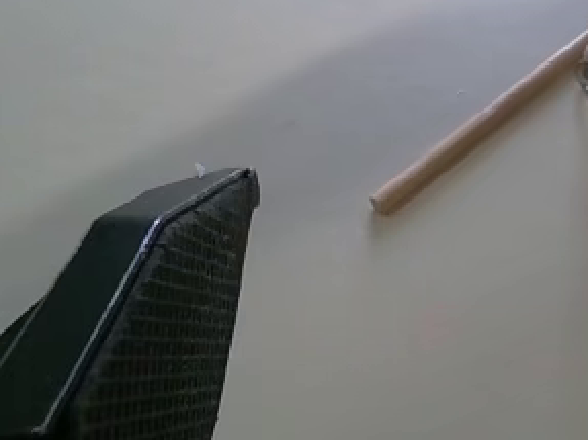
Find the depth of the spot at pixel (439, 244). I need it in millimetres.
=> 301 millimetres
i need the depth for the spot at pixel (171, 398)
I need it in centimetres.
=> 7.8 centimetres
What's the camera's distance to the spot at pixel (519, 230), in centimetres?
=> 29.8 centimetres
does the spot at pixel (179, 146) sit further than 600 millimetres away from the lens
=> no
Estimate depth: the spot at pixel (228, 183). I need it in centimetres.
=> 9.9 centimetres
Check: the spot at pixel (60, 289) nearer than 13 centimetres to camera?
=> yes
